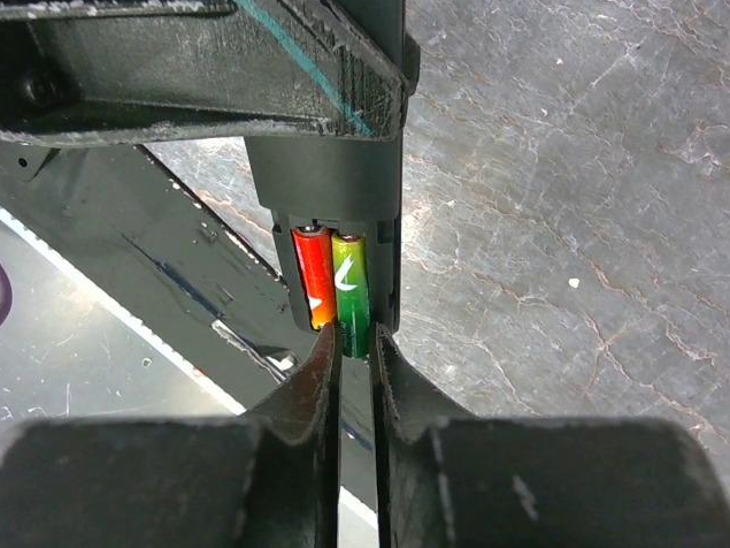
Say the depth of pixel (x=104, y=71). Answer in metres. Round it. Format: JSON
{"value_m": 0.09}
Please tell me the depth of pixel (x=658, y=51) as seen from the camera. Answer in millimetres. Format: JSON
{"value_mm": 235}
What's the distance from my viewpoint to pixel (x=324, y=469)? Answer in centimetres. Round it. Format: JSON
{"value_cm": 7}
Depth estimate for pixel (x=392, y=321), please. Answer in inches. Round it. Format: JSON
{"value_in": 6}
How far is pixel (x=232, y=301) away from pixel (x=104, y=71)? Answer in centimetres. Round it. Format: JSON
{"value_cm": 26}
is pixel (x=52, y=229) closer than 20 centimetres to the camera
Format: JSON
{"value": false}
